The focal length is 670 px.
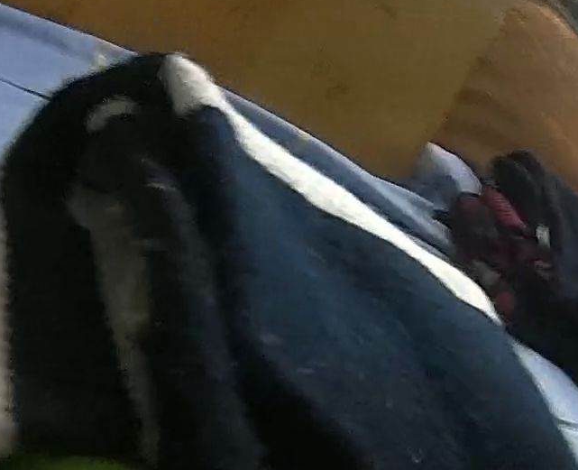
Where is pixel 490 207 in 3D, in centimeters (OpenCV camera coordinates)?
(16.2, -2.6, 53.1)

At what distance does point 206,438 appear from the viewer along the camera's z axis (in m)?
0.08

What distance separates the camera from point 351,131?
572mm

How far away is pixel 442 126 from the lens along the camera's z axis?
0.61 metres

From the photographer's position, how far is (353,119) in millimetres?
566

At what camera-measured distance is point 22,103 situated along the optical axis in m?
0.32

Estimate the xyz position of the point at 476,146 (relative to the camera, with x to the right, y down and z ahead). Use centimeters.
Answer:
(18.0, -9.1, 63.7)

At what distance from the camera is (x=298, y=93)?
0.54 metres

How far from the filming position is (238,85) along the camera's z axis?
0.51 metres

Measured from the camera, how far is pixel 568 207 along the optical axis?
53.3 cm

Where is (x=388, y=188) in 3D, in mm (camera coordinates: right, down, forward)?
(80, -39, 547)

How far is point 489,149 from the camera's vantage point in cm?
64.4
